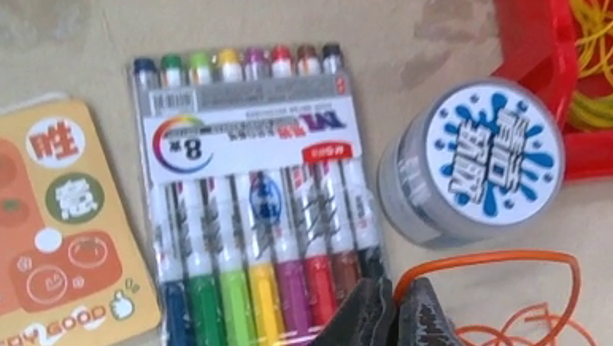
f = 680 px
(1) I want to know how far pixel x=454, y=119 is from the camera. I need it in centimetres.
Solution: 26.8 centimetres
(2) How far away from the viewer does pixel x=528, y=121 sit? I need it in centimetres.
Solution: 27.2 centimetres
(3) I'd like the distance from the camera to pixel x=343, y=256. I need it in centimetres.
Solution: 30.9 centimetres
